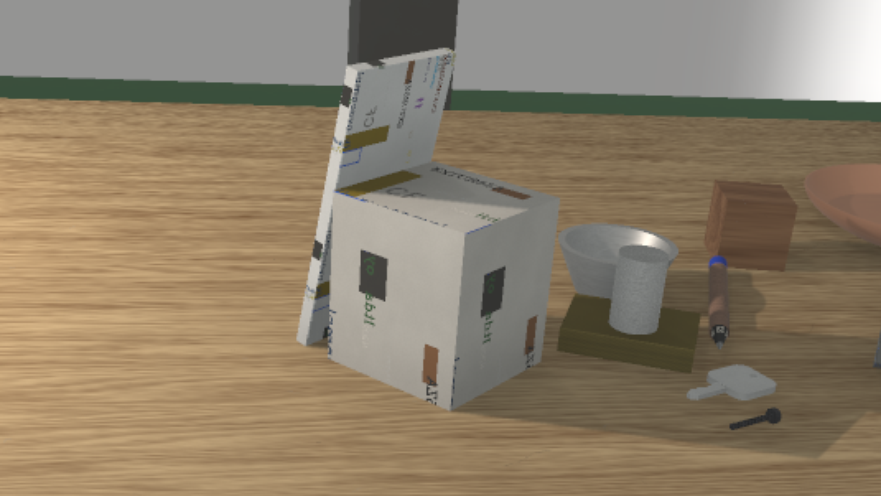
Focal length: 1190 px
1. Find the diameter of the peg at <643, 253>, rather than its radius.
~2.4 centimetres
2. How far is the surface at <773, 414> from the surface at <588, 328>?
~10.1 centimetres
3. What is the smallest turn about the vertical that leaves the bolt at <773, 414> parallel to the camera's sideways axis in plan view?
~31°
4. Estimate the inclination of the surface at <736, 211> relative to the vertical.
~0°
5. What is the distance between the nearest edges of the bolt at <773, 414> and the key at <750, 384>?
~1.8 centimetres
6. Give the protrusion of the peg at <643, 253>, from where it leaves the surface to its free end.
~3.8 centimetres
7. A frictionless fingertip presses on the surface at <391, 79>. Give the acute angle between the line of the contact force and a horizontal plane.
~11°
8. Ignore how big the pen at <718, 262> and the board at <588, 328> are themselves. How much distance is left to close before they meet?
~0.5 centimetres
